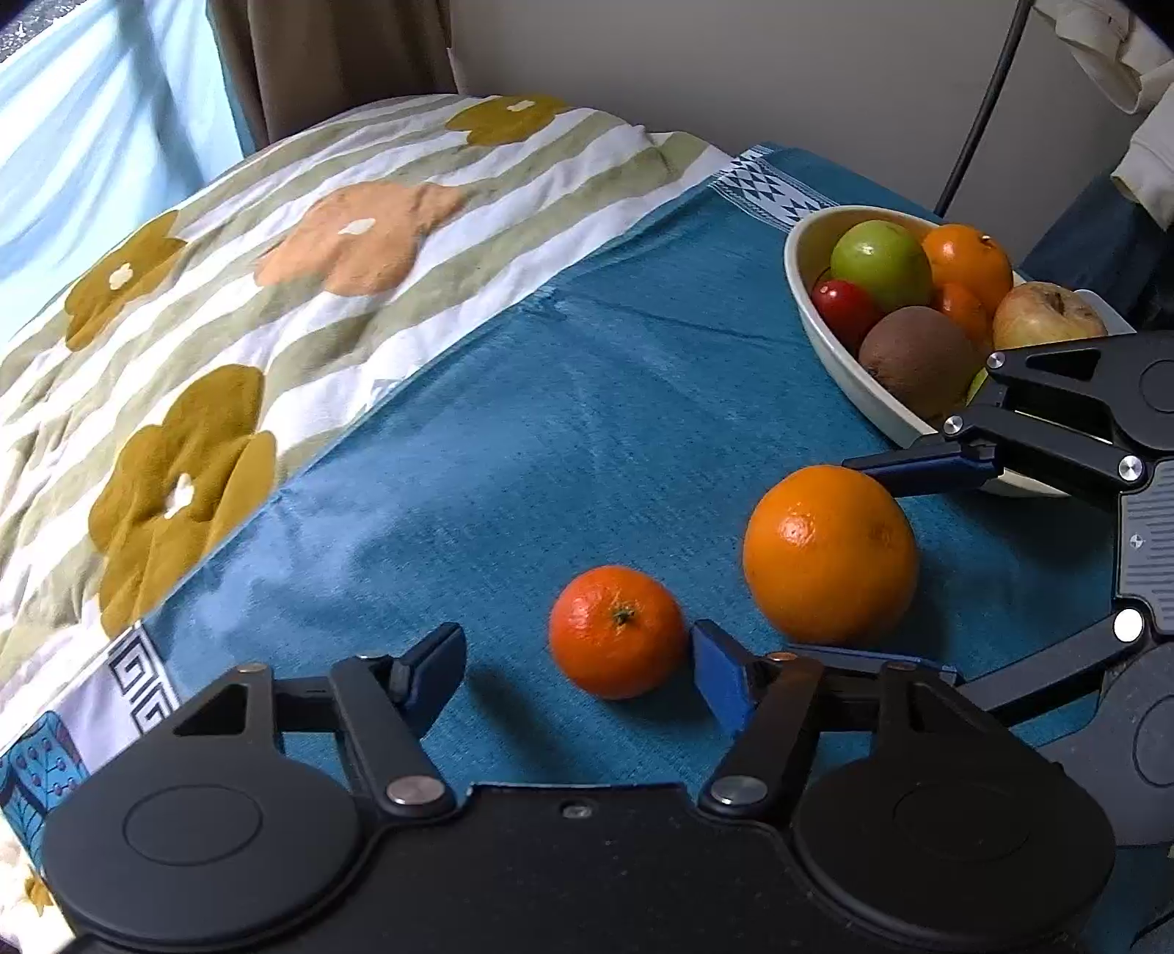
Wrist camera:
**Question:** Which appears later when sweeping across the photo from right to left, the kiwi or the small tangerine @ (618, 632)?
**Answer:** the small tangerine

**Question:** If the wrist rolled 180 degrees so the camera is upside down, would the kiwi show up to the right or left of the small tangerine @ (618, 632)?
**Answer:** left

